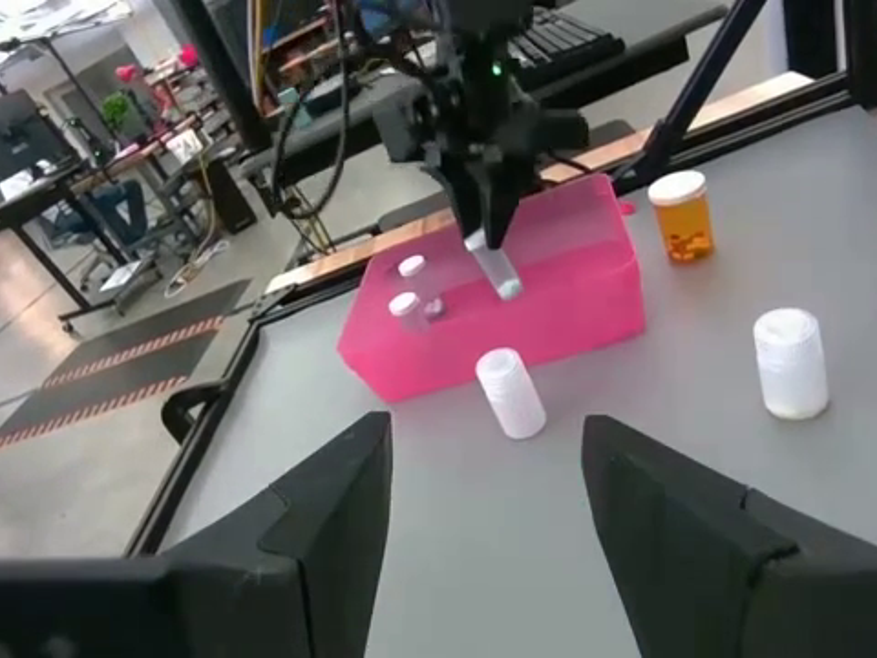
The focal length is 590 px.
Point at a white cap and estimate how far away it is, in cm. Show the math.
Pixel: (680, 185)
Edge pixels: (650, 193), (703, 183)
Apparent size = √((703 - 650)² + (193 - 183)²) = 54 px
True size ≈ 4.1 cm
Distance from the camera = focal length × true size / apparent size = 590 × 4.1 / 54 = 44.8 cm
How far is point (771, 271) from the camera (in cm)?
44.6
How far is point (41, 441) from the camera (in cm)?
291.6
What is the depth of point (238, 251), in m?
4.02
